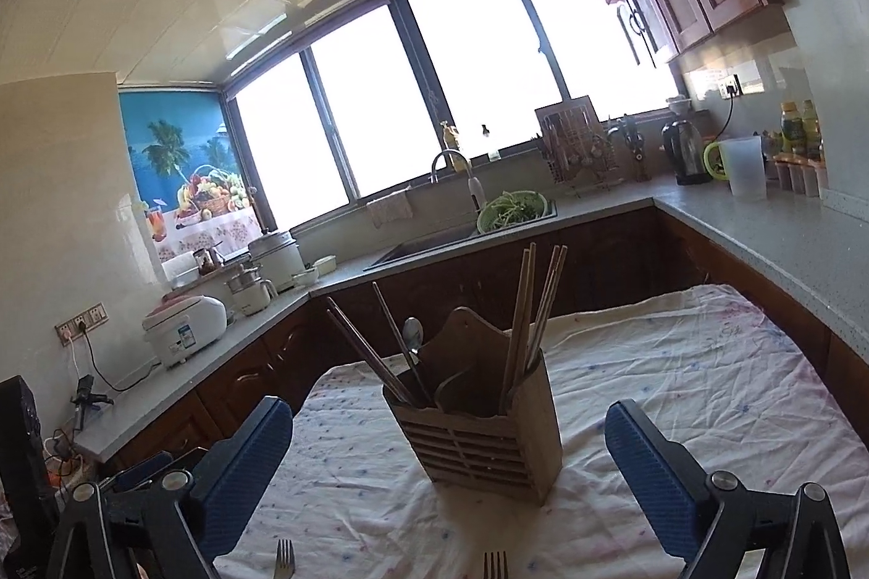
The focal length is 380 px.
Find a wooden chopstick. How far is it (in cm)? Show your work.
Position in the image: (553, 280)
Edge pixels: (529, 370), (561, 246)
Size in pixels = √((561 - 529)² + (370 - 246)²) = 128 px
Real size ≈ 10.6 cm
Distance from the camera = focal length · real size / size in pixels = 380 · 10.6 / 128 = 31.5 cm
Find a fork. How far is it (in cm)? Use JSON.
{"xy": [285, 567], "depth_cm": 30.6}
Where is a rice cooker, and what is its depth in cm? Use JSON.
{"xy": [182, 324], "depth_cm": 113.9}
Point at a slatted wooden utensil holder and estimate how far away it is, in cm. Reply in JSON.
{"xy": [460, 439], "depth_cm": 33.1}
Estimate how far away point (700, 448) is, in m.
0.288
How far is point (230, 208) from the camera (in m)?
2.067
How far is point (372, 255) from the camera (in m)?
1.897
